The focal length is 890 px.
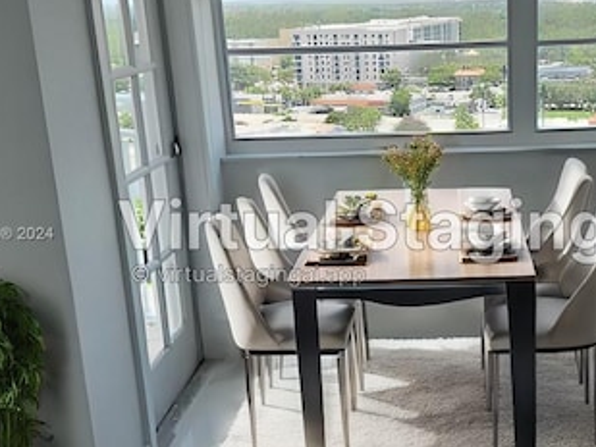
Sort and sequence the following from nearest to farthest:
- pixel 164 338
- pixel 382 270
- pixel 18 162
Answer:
1. pixel 18 162
2. pixel 382 270
3. pixel 164 338

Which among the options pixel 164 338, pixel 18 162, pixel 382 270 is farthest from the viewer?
pixel 164 338

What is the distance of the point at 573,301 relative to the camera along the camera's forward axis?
10.3 ft

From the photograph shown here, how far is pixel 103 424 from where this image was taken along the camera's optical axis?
2939 millimetres

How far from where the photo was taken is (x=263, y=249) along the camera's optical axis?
4.11 meters

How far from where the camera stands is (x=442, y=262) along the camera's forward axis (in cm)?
321

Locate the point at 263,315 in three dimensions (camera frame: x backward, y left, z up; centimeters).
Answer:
(-365, 13, -37)

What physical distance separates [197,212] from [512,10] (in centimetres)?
184

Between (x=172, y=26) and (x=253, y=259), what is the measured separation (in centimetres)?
113

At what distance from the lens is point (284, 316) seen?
3.65m

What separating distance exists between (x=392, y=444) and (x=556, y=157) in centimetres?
180

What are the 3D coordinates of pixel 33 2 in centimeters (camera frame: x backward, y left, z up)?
(-258, 72, 61)

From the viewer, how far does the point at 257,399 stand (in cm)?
400

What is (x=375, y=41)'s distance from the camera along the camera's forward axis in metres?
4.52

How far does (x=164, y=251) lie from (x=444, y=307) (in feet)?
4.92

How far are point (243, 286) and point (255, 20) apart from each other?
1.72m

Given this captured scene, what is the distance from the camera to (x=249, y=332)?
137 inches

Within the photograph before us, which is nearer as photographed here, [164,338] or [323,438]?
[323,438]

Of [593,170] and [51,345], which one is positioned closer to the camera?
[51,345]

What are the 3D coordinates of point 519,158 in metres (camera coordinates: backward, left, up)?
(-4.44, -1.13, 0.33)

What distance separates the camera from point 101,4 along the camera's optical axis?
10.4 feet

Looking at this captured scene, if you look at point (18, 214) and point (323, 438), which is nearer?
point (18, 214)

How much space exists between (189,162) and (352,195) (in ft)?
2.61
